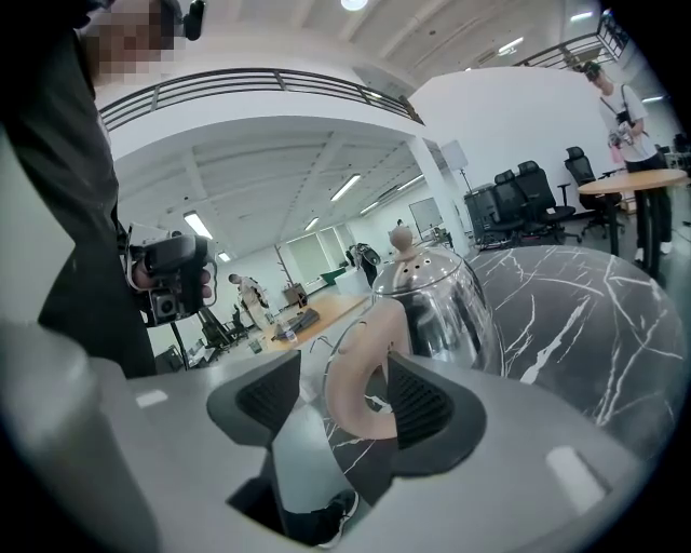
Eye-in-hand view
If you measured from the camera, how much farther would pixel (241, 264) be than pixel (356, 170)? 1.36 meters.
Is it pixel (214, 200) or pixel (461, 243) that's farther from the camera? Pixel (461, 243).
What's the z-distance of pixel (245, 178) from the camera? 2.05 meters.
